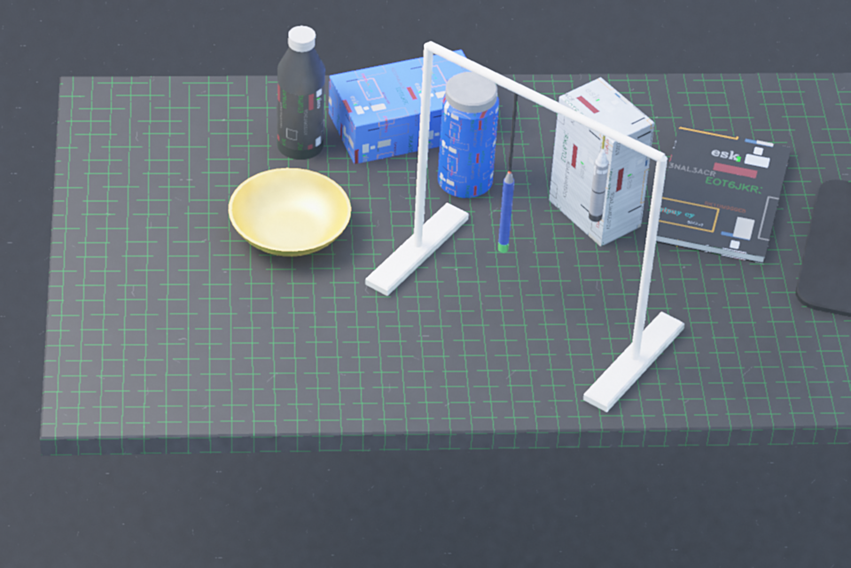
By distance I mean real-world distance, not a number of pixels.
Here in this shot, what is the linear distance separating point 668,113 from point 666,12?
4.317ft

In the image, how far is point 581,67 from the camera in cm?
451.8

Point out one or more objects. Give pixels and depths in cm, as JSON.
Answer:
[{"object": "bowl", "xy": [289, 211], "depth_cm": 318.2}, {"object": "marker", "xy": [598, 187], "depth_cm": 289.5}]

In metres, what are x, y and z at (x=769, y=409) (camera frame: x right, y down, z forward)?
(0.373, 0.136, 2.994)

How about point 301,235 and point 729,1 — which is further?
point 729,1

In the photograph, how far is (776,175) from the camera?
3.253m

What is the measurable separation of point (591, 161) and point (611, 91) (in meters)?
0.083

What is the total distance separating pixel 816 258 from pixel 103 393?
830 mm

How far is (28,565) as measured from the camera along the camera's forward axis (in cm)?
371.4

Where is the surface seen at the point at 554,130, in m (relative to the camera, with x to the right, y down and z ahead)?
(0.155, -0.185, 3.311)

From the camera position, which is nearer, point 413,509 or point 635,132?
point 635,132

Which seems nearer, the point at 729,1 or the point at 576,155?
the point at 576,155

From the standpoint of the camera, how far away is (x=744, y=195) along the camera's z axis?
322.4 cm

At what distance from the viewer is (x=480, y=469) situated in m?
3.874

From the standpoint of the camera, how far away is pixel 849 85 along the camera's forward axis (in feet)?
11.136

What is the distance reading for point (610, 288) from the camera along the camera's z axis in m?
3.118

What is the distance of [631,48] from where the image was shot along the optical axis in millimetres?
4558

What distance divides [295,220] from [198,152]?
0.167 metres
